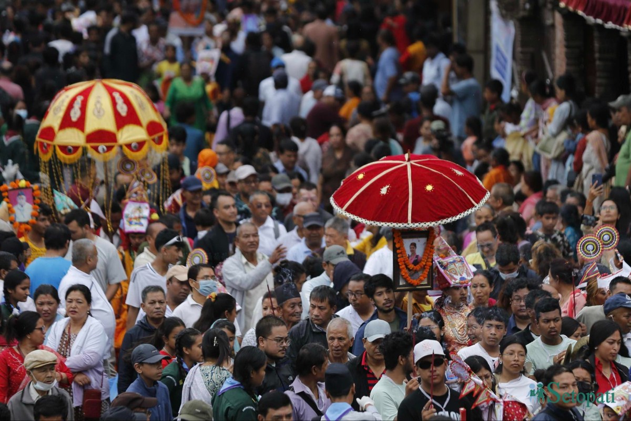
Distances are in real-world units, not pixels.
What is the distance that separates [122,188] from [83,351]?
740cm

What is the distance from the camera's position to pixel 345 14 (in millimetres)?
43250

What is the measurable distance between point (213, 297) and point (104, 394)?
1295mm

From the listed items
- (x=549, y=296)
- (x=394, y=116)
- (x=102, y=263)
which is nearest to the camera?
(x=549, y=296)

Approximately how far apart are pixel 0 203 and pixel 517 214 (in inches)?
213

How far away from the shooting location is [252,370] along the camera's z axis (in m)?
14.2

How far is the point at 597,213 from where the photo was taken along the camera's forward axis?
22.7 m

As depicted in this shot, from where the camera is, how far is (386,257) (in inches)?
788

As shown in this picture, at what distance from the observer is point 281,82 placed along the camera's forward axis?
32844 mm

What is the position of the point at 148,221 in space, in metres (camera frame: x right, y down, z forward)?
(-1.62, 0.11, 22.45)

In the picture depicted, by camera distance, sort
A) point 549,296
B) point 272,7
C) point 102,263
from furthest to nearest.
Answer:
point 272,7, point 102,263, point 549,296

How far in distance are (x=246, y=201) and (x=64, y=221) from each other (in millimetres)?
4097

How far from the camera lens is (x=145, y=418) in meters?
13.5

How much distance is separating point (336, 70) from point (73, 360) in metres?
19.8

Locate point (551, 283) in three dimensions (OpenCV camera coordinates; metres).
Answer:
(1.88, 0.58, 18.37)

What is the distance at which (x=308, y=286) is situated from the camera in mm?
19094

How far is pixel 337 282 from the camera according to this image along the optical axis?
1892 cm

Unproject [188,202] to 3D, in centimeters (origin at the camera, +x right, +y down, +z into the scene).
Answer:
(-131, -8, 2387)

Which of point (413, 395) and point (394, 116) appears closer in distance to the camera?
point (413, 395)

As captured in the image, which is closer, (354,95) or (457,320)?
(457,320)

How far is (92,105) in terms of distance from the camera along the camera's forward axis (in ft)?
78.8

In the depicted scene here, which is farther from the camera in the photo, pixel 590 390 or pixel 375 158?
pixel 375 158

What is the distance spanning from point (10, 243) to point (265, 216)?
3.57 meters
